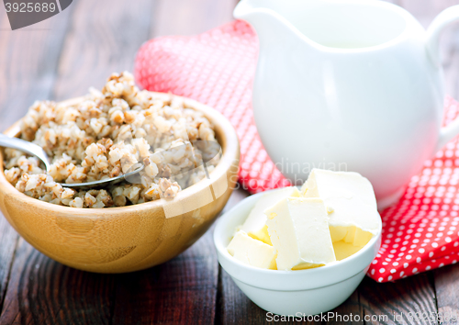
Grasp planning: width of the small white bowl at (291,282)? 7.9 cm
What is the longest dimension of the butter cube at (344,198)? 5.0 cm
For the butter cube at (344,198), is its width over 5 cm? nope
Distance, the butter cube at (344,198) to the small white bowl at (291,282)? 6.3 cm
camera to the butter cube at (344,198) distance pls 47.5 cm
